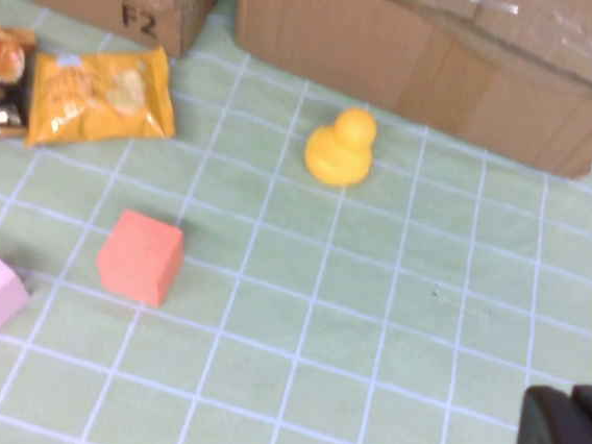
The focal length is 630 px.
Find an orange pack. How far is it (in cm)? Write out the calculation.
Position in the image: (100, 97)
Edges: (32, 99), (169, 91)
Size in the image = √((169 − 32)² + (99 − 91)²) = 137 px
Actual size ≈ 8.4 cm
Depth = focal length × actual size ÷ size in the image = 630 × 8.4 ÷ 137 = 38.6 cm
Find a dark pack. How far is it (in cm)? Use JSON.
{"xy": [4, 78], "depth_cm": 40.1}
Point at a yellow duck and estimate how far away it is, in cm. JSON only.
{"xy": [341, 147], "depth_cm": 42.1}
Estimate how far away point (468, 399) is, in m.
0.386
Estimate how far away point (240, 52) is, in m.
0.475
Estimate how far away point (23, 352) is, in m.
0.346
